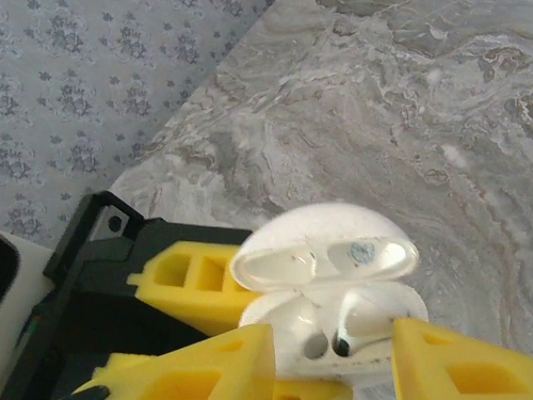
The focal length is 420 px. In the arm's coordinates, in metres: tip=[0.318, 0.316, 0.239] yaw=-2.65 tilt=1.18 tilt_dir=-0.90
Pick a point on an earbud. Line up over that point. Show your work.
Earbud: at (349, 331)
Where the gripper would land: (341, 347)
Gap right in the picture ≈ 0.004 m
Gap up in the picture ≈ 0.003 m
Picture right, in the arm's axes = (cos(yaw), sin(yaw)) = (cos(-2.65), sin(-2.65)) = (-0.882, -0.472)
Picture up, in the arm's axes = (-sin(yaw), cos(yaw)) = (0.472, -0.882)
Move = gap right * picture right + gap up * picture up = 0.004 * (-0.882, -0.472) + 0.003 * (0.472, -0.882) = (-0.002, -0.005) m
Goal = tip + move = (0.318, 0.316) + (-0.002, -0.005) = (0.316, 0.311) m
Length of the move = sqrt((-0.002)^2 + (-0.005)^2) = 0.005 m
Already lined up (within 0.02 m)? 0.005 < 0.02, so yes
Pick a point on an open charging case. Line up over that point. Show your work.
Open charging case: at (290, 317)
Where the gripper would land: (341, 347)
Gap right in the picture ≈ -0.013 m
Gap up in the picture ≈ 0.009 m
Picture right, in the arm's axes = (cos(yaw), sin(yaw)) = (cos(-2.65), sin(-2.65)) = (-0.882, -0.472)
Picture up, in the arm's axes = (-sin(yaw), cos(yaw)) = (0.472, -0.882)
Move = gap right * picture right + gap up * picture up = -0.013 * (-0.882, -0.472) + 0.009 * (0.472, -0.882) = (0.016, -0.002) m
Goal = tip + move = (0.318, 0.316) + (0.016, -0.002) = (0.334, 0.314) m
Length of the move = sqrt(0.016^2 + (-0.002)^2) = 0.016 m
Already lined up (within 0.02 m)? 0.016 < 0.02, so yes
